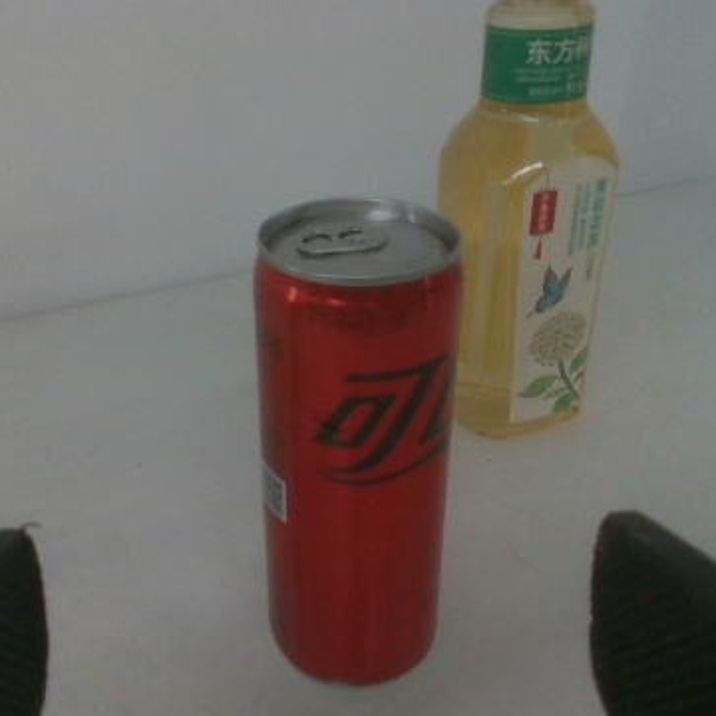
what's the in-plane offset to the bottle from the tool tip's line

9 cm right / 1 cm up.

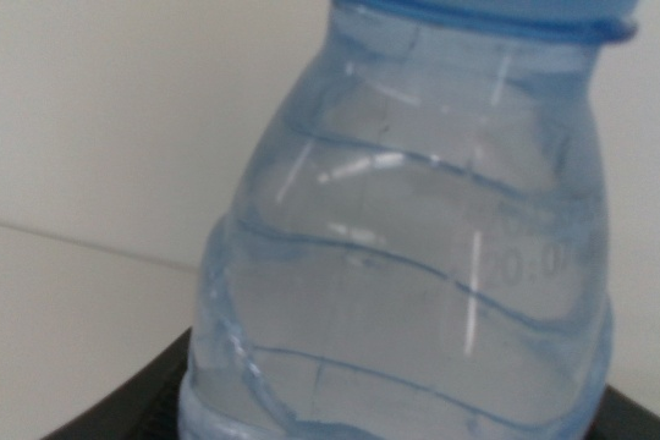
what's the in-plane offset to the bottle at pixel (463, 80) from the tool tip's line

8 cm right / 4 cm up.

